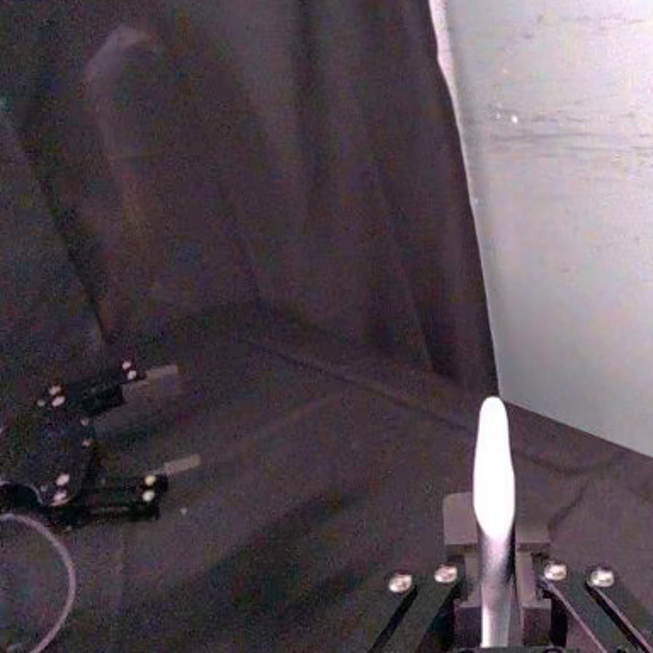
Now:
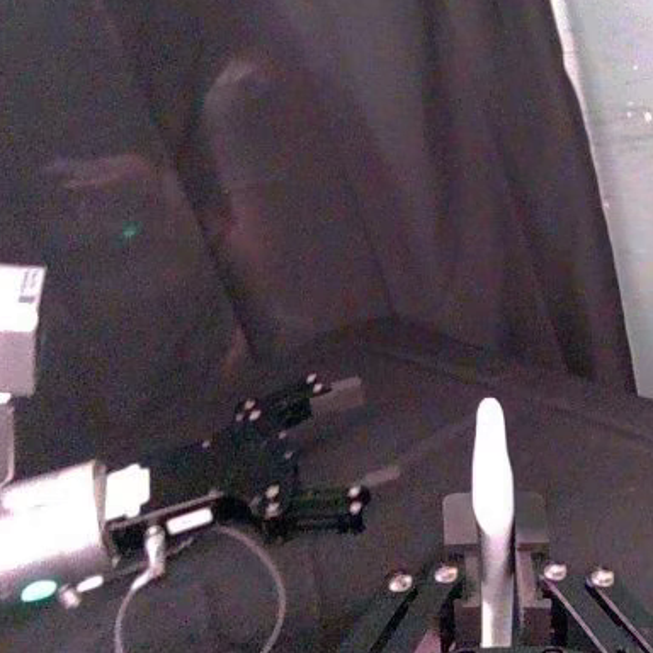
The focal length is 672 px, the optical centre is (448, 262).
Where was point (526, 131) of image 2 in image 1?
[398, 125]
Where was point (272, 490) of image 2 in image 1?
[63, 478]
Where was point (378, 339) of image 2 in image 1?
[236, 323]
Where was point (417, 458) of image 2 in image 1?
[250, 445]
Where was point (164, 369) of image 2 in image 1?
[0, 347]
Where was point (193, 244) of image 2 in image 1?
[38, 217]
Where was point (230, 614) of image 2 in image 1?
[28, 604]
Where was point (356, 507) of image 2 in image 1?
[149, 496]
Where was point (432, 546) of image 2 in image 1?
[248, 533]
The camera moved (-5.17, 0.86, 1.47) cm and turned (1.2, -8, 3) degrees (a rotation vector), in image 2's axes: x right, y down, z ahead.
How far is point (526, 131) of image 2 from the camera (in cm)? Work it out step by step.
Same point in image 1: (398, 125)
Lens distortion: small
Corrected for the turn = (398, 125) rotated by (-1.2, 8, -3) degrees = (485, 140)
Shift in x = 485 − 526 = -41 px
Pixels from centre = 485 − 448 = 37 px
Depth = (focal length × move right − pixels from centre × move ahead) ÷ shift = (672 × (-5.17) − 37 × 1.47) ÷ (-41) = (-3474.24 − 54.39) ÷ (-41) = -3528.63 ÷ (-41) = 86.1 cm
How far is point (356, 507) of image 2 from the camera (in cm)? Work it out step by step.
Same point in image 1: (149, 496)
Lens distortion: small
Corrected for the turn = (149, 496) rotated by (-1.2, 8, -3) degrees = (266, 512)
Shift in x = 266 − 356 = -90 px
Pixels from centre = 266 − 448 = -182 px
Depth = (focal length × move right − pixels from centre × move ahead) ÷ shift = (672 × (-5.17) − (-182) × 1.47) ÷ (-90) = (-3474.24 − (-267.54)) ÷ (-90) = -3206.7 ÷ (-90) = 35.6 cm
